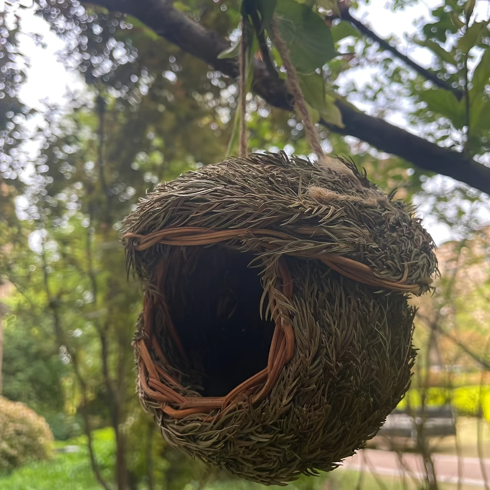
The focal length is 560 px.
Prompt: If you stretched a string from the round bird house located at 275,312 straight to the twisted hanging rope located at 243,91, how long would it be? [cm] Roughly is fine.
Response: 12 cm

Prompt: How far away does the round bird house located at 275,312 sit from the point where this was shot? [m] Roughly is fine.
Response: 0.22 m

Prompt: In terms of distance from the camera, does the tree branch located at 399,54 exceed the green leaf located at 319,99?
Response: Yes

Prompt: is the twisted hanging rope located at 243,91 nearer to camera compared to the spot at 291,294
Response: No

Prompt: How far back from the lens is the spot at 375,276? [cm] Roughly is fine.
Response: 22 cm

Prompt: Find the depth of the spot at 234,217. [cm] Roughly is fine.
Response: 22 cm

